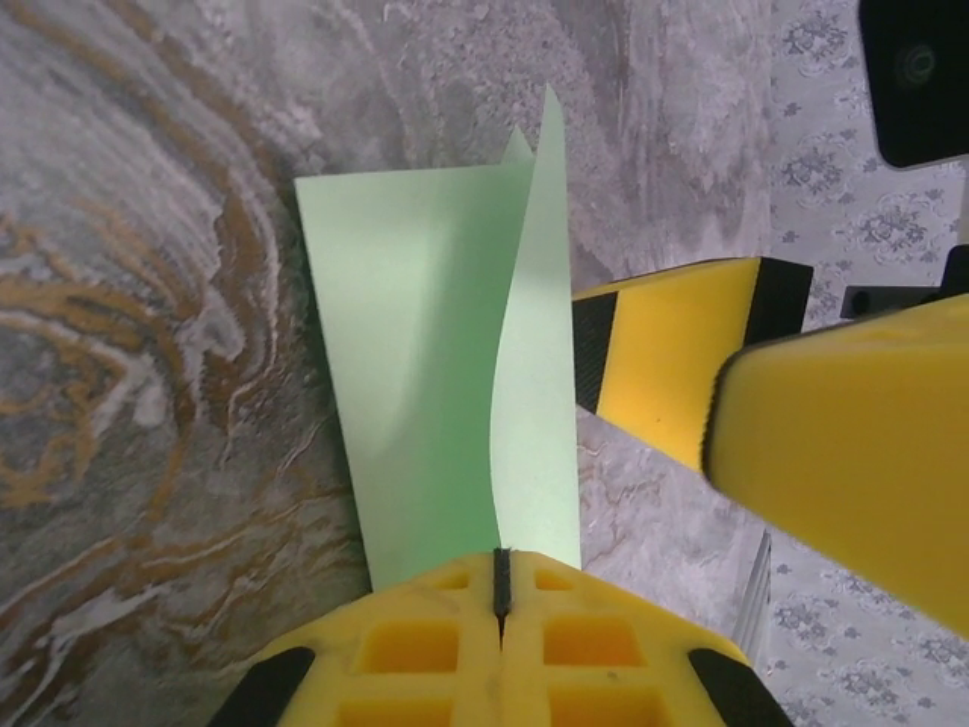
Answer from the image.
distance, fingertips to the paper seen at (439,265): 52 millimetres
